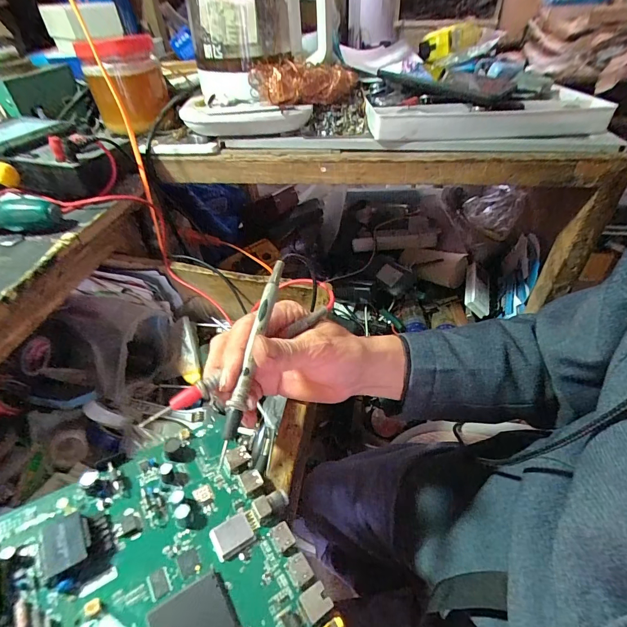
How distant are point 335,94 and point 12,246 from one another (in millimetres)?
404

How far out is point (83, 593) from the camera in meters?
0.205

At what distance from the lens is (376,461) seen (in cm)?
49.5

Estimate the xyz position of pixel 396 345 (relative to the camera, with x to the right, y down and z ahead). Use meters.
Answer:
(0.073, 0.028, 0.317)

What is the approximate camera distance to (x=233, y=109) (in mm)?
435

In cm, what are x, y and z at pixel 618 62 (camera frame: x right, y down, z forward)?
(137.3, -113.0, 162.1)

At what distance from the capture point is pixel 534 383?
0.339 m

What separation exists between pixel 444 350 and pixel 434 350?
1.1 centimetres

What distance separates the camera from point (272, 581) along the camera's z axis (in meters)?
0.221

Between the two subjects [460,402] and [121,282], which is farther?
[121,282]

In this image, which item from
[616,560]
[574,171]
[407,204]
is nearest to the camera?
[616,560]

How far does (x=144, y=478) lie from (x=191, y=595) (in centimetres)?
8.2

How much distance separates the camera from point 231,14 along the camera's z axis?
0.541m

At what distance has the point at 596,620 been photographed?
0.688 feet

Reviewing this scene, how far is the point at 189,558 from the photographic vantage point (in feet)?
0.736

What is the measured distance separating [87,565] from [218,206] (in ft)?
2.514

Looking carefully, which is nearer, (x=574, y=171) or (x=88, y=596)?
(x=88, y=596)

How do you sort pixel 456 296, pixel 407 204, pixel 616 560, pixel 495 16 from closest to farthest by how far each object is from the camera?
1. pixel 616 560
2. pixel 456 296
3. pixel 407 204
4. pixel 495 16

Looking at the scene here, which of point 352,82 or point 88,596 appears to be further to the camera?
point 352,82

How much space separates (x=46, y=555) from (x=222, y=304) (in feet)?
1.009

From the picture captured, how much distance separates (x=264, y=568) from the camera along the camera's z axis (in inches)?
8.87

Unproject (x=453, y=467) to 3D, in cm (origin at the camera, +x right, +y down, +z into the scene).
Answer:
(16.9, 18.6, 43.3)

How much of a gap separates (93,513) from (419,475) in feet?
1.155
